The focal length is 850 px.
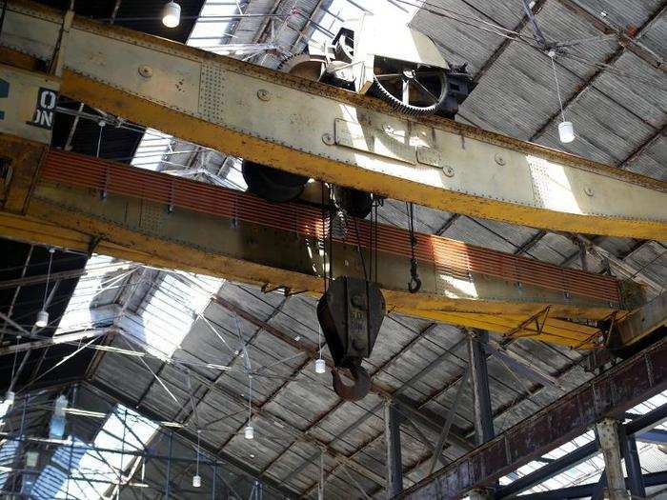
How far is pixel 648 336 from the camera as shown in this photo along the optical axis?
1202cm

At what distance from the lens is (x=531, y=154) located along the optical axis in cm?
941

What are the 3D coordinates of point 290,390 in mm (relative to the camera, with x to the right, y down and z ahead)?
(-1262, 4106, 24641)

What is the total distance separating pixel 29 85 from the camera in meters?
6.76

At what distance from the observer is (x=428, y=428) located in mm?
22047

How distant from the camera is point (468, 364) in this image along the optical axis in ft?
61.5

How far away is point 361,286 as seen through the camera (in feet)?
28.9

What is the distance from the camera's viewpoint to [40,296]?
2220cm

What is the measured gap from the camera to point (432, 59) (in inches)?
366

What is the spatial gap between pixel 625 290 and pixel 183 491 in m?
21.1

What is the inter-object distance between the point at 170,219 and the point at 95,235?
2.66 feet

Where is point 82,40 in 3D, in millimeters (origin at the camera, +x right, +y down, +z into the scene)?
(-2177, -1817, 7336)

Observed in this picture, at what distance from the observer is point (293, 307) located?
21.4m

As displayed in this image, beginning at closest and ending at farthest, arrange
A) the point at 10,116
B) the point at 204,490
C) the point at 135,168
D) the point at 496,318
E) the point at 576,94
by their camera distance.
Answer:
the point at 10,116 < the point at 135,168 < the point at 496,318 < the point at 576,94 < the point at 204,490

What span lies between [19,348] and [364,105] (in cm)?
1788

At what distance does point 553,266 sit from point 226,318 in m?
13.3

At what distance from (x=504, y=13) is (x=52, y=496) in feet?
81.1

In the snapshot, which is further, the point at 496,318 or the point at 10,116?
the point at 496,318

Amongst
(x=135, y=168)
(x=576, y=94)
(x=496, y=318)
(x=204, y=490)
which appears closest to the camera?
(x=135, y=168)

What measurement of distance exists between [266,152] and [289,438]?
65.1 feet

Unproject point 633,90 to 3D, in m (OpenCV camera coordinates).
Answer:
(4.78, -2.55, 13.48)

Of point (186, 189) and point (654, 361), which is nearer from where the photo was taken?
point (186, 189)
